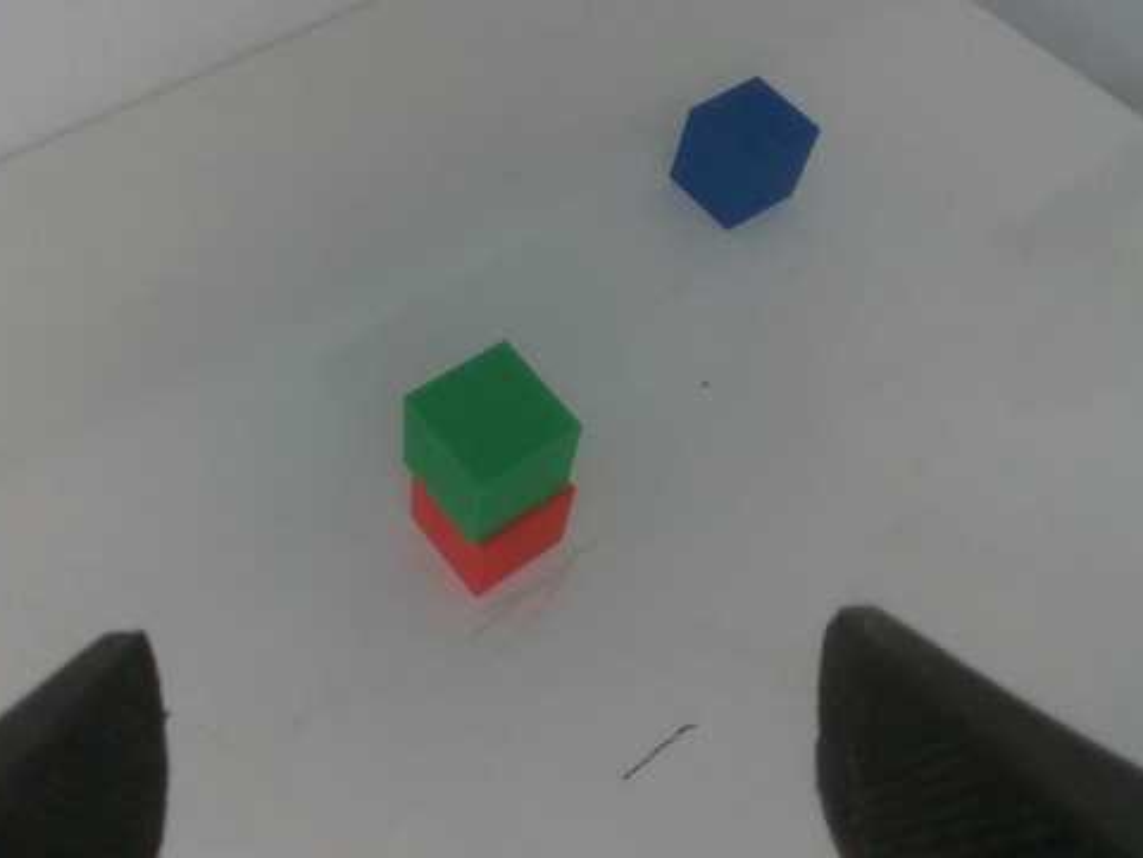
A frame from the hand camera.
<question>teleop here, will the stacked green cube located at (x=494, y=430) fit between the pads at 0.2 metres open?</question>
<answer>Yes.</answer>
<question>Tell me the distance from the viewpoint to the stacked green cube located at (x=494, y=430). Round it.</question>
<answer>0.41 metres.</answer>
